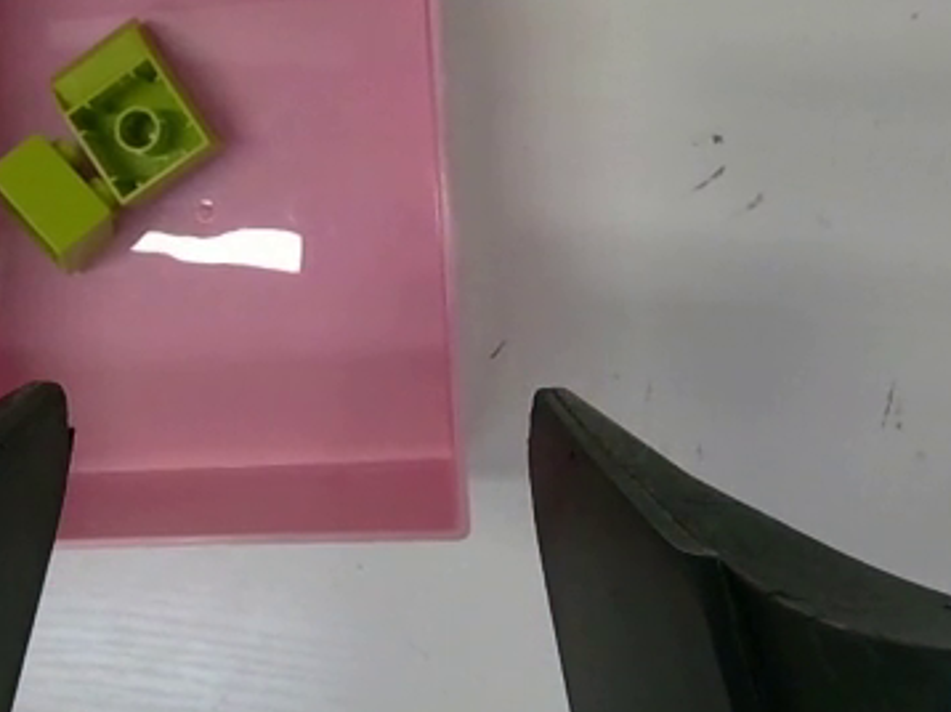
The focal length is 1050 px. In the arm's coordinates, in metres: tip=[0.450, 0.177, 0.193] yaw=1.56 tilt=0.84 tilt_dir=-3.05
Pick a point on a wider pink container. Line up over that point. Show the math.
Wider pink container: pixel (248, 352)
Going straight down, the gripper lands at: (385, 318)
Error right in the picture ≈ -0.042 m
Error up in the picture ≈ -0.010 m
Picture right, in the arm's axes = (cos(yaw), sin(yaw)) = (cos(1.56), sin(1.56)) = (0.011, 1.000)
Picture up, in the arm's axes = (-sin(yaw), cos(yaw)) = (-1.000, 0.011)
Move = error right × picture right + error up × picture up = -0.042 × (0.011, 1.000) + (-0.010) × (-1.000, 0.011) = (0.010, -0.042) m
New position = tip + move = (0.450, 0.177) + (0.010, -0.042) = (0.460, 0.135) m
Distance to move = √(0.010² + (-0.042)²) = 0.043 m
Already lined up (within 0.02 m)? 0.043 ≥ 0.02, so no
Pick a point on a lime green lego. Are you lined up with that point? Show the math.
Lime green lego: pixel (142, 136)
Going straight down, the gripper lands at: (385, 318)
Error right in the picture ≈ -0.071 m
Error up in the picture ≈ 0.054 m
Picture right, in the arm's axes = (cos(yaw), sin(yaw)) = (cos(1.56), sin(1.56)) = (0.011, 1.000)
Picture up, in the arm's axes = (-sin(yaw), cos(yaw)) = (-1.000, 0.011)
Move = error right × picture right + error up × picture up = -0.071 × (0.011, 1.000) + 0.054 × (-1.000, 0.011) = (-0.055, -0.070) m
New position = tip + move = (0.450, 0.177) + (-0.055, -0.070) = (0.395, 0.107) m
Distance to move = √((-0.055)² + (-0.070)²) = 0.089 m
Lined up (within 0.02 m)? 0.089 ≥ 0.02, so no
